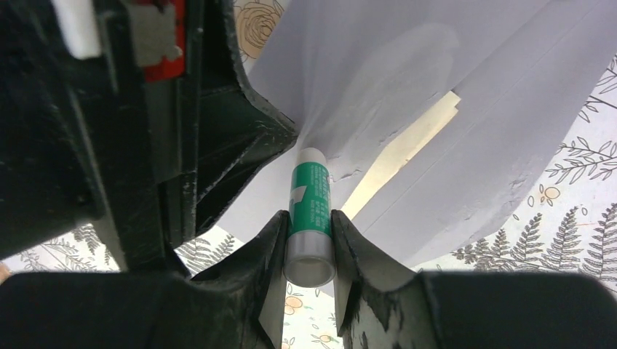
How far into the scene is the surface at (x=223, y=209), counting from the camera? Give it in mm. About 133 millimeters
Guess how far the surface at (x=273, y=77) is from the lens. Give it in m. About 0.17 meters
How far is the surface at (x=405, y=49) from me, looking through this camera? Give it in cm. About 15 centimeters
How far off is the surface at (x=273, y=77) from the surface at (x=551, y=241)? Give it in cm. About 19 centimeters
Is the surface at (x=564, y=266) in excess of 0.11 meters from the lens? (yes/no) Yes
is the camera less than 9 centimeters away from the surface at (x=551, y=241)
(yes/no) No
